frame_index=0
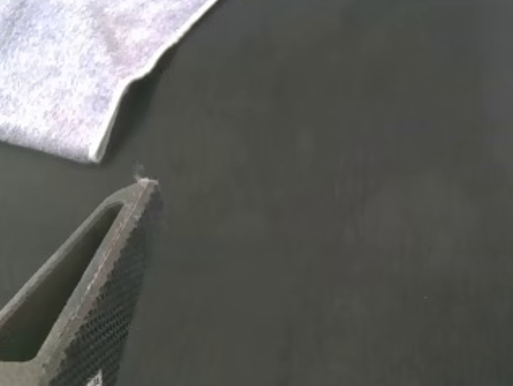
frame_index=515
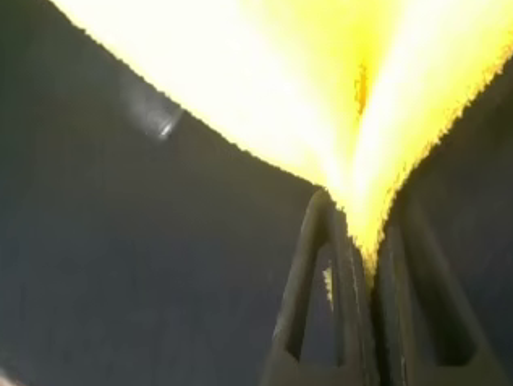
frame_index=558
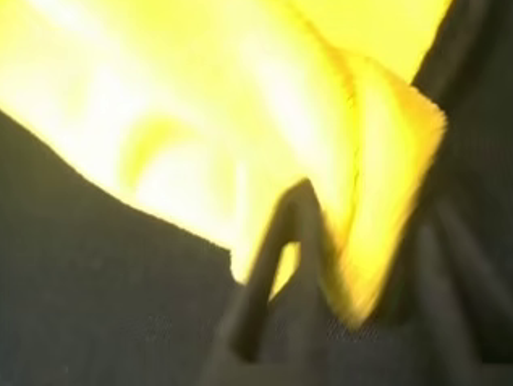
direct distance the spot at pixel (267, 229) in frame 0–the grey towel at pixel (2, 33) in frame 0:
30cm.
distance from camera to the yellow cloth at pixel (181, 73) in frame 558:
16cm.
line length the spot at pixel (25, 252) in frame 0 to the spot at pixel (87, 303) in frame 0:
29cm.
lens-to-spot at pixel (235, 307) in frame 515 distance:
20cm.
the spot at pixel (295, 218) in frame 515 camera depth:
18cm.
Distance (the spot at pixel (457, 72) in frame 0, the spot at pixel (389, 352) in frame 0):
27cm.
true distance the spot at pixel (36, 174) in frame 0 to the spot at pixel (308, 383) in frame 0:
24cm.
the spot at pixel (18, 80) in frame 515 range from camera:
20cm.
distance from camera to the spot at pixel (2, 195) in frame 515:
22cm.
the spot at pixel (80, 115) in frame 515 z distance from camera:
20cm.
